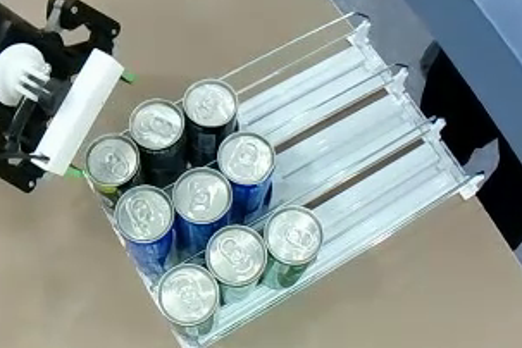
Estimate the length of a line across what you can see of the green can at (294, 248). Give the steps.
Actual size ≈ 4.4 cm
Endpoints: (267, 247), (318, 249)
Size in the image = √((318 − 267)² + (249 − 247)²) = 51 px
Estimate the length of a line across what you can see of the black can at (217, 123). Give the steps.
Actual size ≈ 4.7 cm
Endpoints: (186, 123), (236, 123)
Size in the image = 236 − 186 = 50 px
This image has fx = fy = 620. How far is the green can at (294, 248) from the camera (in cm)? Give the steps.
Distance from the camera = focal length × actual size ÷ size in the image = 620 × 4.4 ÷ 51 = 53.5 cm
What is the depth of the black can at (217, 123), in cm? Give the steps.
Distance from the camera = focal length × actual size ÷ size in the image = 620 × 4.7 ÷ 50 = 58.3 cm
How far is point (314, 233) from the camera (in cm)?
52.3
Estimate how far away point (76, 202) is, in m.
0.676
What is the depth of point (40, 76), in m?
0.352
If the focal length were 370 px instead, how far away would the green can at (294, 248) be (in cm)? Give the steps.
Distance from the camera = focal length × actual size ÷ size in the image = 370 × 4.4 ÷ 51 = 31.9 cm
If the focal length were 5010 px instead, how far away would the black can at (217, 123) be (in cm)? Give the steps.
Distance from the camera = focal length × actual size ÷ size in the image = 5010 × 4.7 ÷ 50 = 470.9 cm
